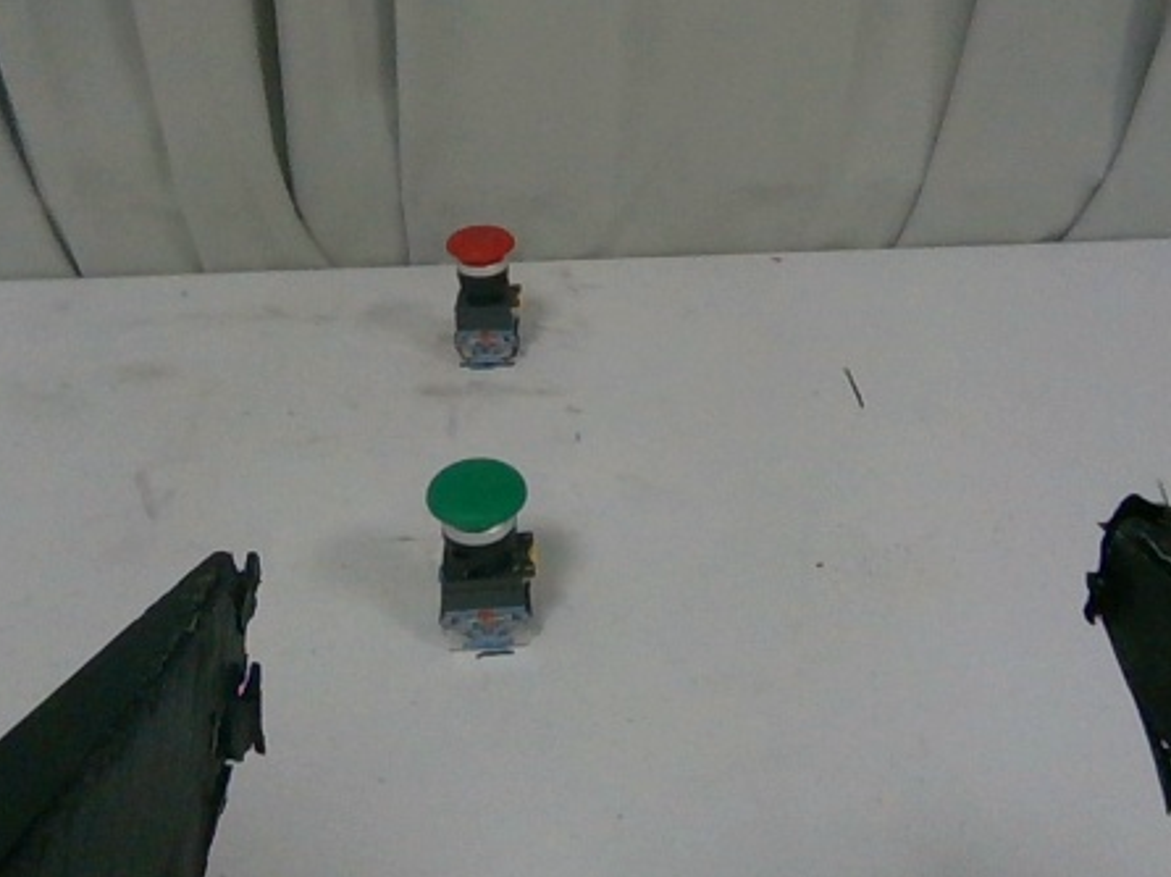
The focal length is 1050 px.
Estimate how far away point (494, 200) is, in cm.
68.0
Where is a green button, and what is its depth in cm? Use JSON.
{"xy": [473, 494], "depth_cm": 39.5}
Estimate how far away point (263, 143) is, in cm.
64.4
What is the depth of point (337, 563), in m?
0.477
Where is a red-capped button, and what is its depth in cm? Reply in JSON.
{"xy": [479, 245], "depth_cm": 57.6}
